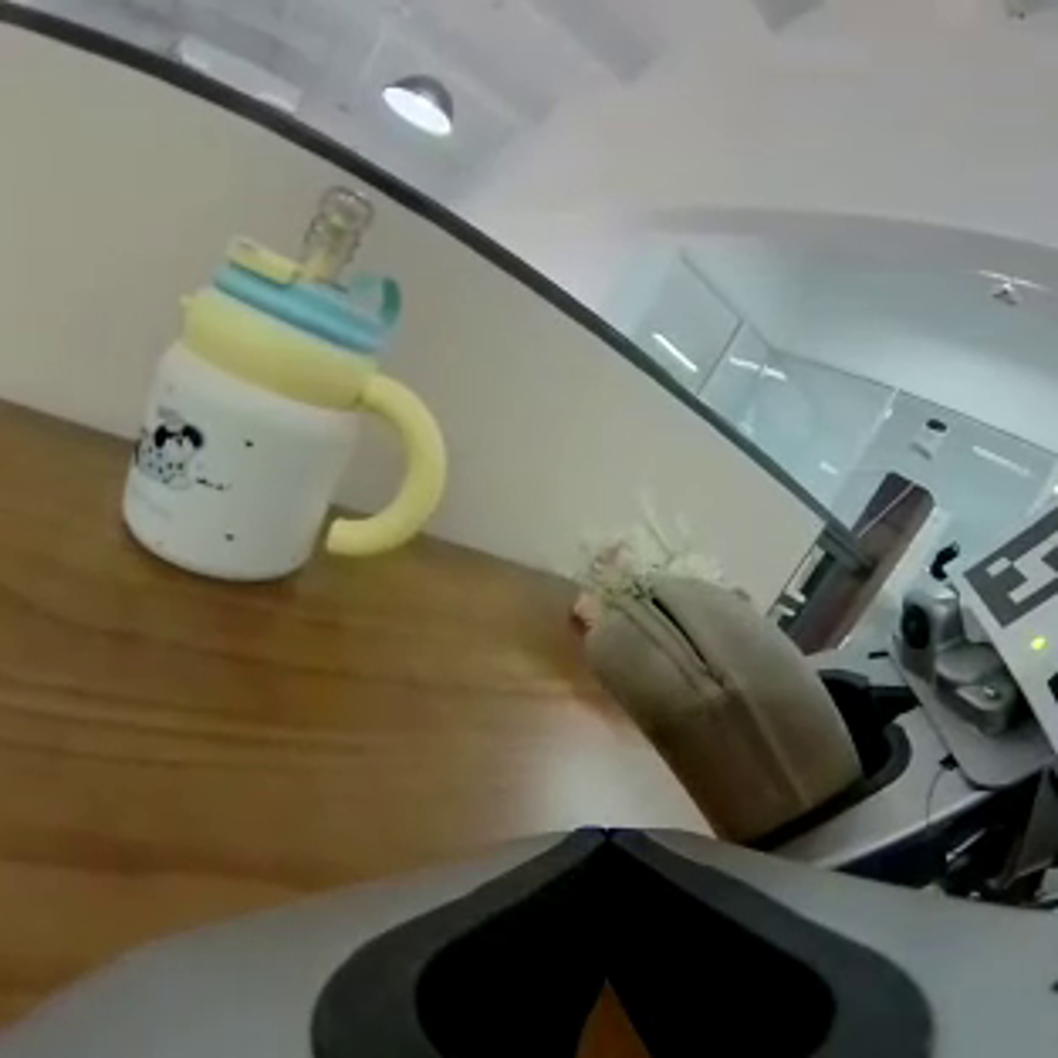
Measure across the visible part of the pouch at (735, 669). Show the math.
Physical size: about 5.2 cm
Edges: (650, 737), (783, 632)
Size in the image = sqrt((783 - 650)^2 + (737 - 632)^2) = 169 px
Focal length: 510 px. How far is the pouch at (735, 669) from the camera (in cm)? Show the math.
Distance from the camera = focal length * physical size / size in the image = 510 * 5.2 / 169 = 15.7 cm
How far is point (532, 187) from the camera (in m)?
3.53
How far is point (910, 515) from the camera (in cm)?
139.3
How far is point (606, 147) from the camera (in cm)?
290.4
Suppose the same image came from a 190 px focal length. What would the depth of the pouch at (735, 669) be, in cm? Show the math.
Distance from the camera = focal length * physical size / size in the image = 190 * 5.2 / 169 = 5.8 cm
